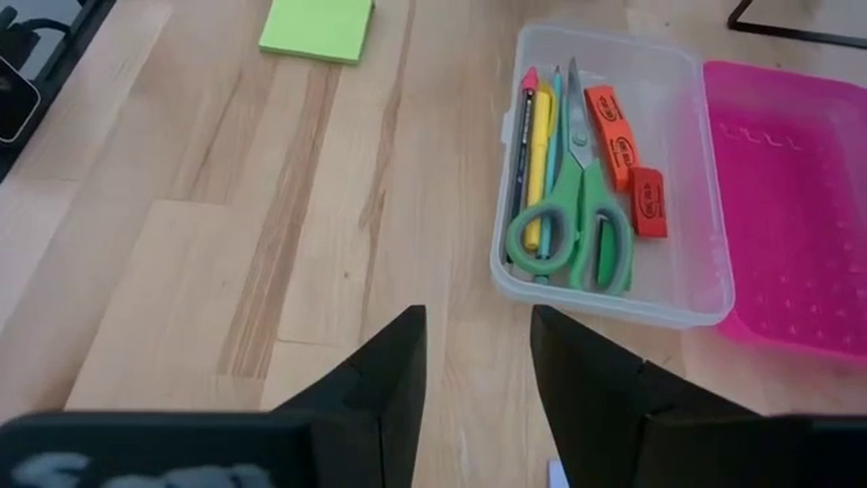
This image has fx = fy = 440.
How far is the pink tray at (799, 204) in front of your fingers, counting only the gripper's forward direction in m?

0.211 m

gripper to the pink tray at (799, 204): go left or go right?

right

